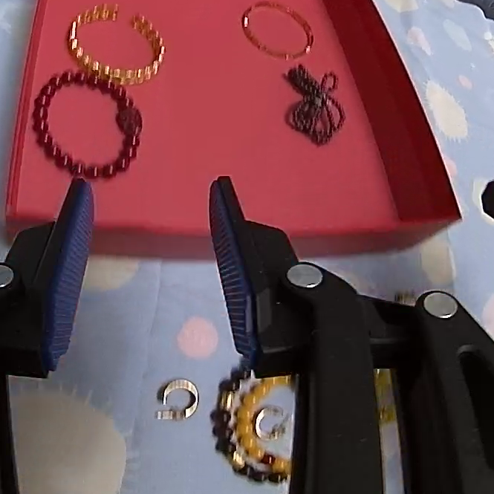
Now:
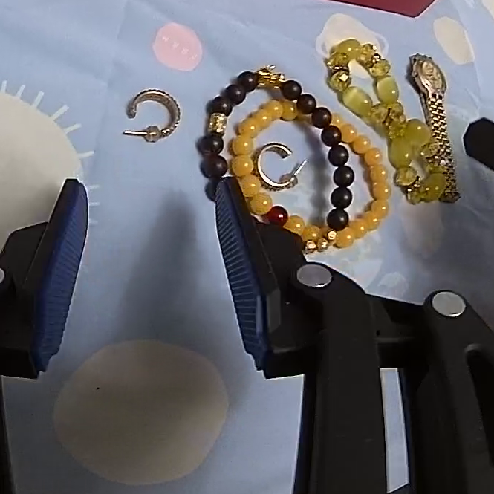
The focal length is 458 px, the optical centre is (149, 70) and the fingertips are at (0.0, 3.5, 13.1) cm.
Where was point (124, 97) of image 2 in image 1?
[155, 386]
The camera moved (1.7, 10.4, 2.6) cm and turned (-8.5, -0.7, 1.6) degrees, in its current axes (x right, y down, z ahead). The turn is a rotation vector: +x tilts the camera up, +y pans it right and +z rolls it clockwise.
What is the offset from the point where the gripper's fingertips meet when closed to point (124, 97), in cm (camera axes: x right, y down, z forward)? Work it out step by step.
In image 1: (155, 386)
Lens distortion: too large to triangulate
Estimated depth ≈ 16.0 cm
Right of the camera = (x - centre x) · depth / focal length = (124 - 149) · 16.0 / 458 = -0.9 cm
Down from the camera = (y - centre y) · depth / focal length = (97 - 70) · 16.0 / 458 = 0.9 cm
From the fingertips = (right, down, depth) - fingertips = (-0.9, 0.9, 16.0) - (0.0, 3.5, 13.1) = (-0.9, -2.6, 2.9) cm
Would closing now pinch that exact spot? no
